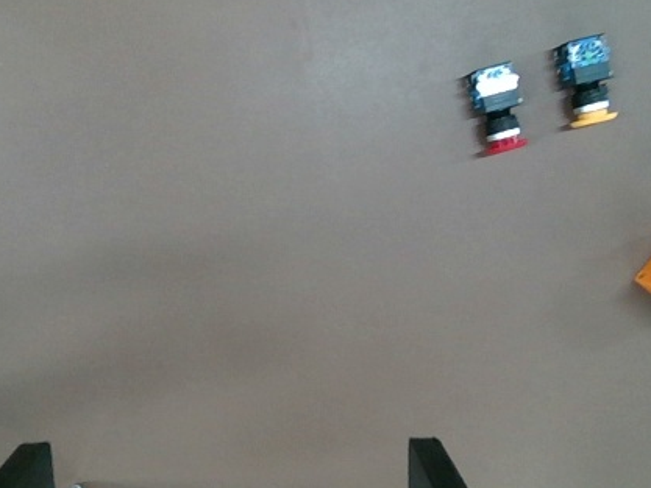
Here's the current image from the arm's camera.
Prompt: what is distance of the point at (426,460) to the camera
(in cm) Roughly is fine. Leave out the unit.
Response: 14

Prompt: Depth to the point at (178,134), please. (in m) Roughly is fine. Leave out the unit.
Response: 0.54

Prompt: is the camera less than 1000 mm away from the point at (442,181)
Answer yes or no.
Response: yes

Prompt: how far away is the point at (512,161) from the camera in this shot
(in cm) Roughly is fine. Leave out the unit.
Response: 59

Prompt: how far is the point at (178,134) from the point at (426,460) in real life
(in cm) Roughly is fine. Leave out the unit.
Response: 46

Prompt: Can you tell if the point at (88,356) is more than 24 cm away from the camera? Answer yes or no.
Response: yes

